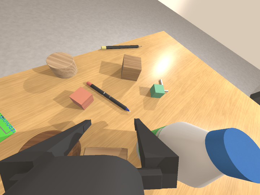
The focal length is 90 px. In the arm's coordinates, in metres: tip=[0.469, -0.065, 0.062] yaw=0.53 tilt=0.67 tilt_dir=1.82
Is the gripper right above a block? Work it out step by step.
Block: pixel (82, 98)
Spot straight below the gripper: (111, 125)
Offset right in the picture ≈ -0.060 m
Offset up in the picture ≈ 0.044 m
Picture right, in the arm's axes = (cos(yaw), sin(yaw)) = (cos(0.53), sin(0.53)) = (0.863, 0.506)
Picture up, in the arm's axes = (-sin(yaw), cos(yaw)) = (-0.506, 0.863)
Move = offset right × picture right + offset up × picture up = -0.060 × (0.863, 0.506) + 0.044 × (-0.506, 0.863) = (-0.074, 0.008) m
New position = tip + move = (0.469, -0.065) + (-0.074, 0.008) = (0.395, -0.057) m
Length of the move = √((-0.074)² + 0.008²) = 0.074 m
Lined up (within 0.02 m)? 0.074 ≥ 0.02, so no
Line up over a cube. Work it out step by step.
Cube: pixel (131, 68)
Spot straight below the gripper: (111, 125)
Offset right in the picture ≈ 0.036 m
Offset up in the picture ≈ 0.124 m
Picture right, in the arm's axes = (cos(yaw), sin(yaw)) = (cos(0.53), sin(0.53)) = (0.863, 0.506)
Picture up, in the arm's axes = (-sin(yaw), cos(yaw)) = (-0.506, 0.863)
Move = offset right × picture right + offset up × picture up = 0.036 × (0.863, 0.506) + 0.124 × (-0.506, 0.863) = (-0.032, 0.125) m
New position = tip + move = (0.469, -0.065) + (-0.032, 0.125) = (0.437, 0.060) m
Length of the move = √((-0.032)² + 0.125²) = 0.129 m
Lined up before the move (within 0.02 m)? 0.129 ≥ 0.02, so no
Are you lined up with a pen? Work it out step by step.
Pen: pixel (107, 96)
Spot straight below the gripper: (111, 125)
Offset right in the picture ≈ -0.013 m
Offset up in the picture ≈ 0.062 m
Picture right, in the arm's axes = (cos(yaw), sin(yaw)) = (cos(0.53), sin(0.53)) = (0.863, 0.506)
Picture up, in the arm's axes = (-sin(yaw), cos(yaw)) = (-0.506, 0.863)
Move = offset right × picture right + offset up × picture up = -0.013 × (0.863, 0.506) + 0.062 × (-0.506, 0.863) = (-0.043, 0.047) m
New position = tip + move = (0.469, -0.065) + (-0.043, 0.047) = (0.426, -0.018) m
Length of the move = √((-0.043)² + 0.047²) = 0.064 m
Lined up (within 0.02 m)? 0.064 ≥ 0.02, so no
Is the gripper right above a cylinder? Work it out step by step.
Cylinder: pixel (62, 65)
Spot straight below the gripper: (111, 125)
Offset right in the picture ≈ -0.113 m
Offset up in the picture ≈ 0.116 m
Picture right, in the arm's axes = (cos(yaw), sin(yaw)) = (cos(0.53), sin(0.53)) = (0.863, 0.506)
Picture up, in the arm's axes = (-sin(yaw), cos(yaw)) = (-0.506, 0.863)
Move = offset right × picture right + offset up × picture up = -0.113 × (0.863, 0.506) + 0.116 × (-0.506, 0.863) = (-0.156, 0.043) m
New position = tip + move = (0.469, -0.065) + (-0.156, 0.043) = (0.313, -0.022) m
Length of the move = √((-0.156)² + 0.043²) = 0.162 m
Lined up (within 0.02 m)? 0.162 ≥ 0.02, so no
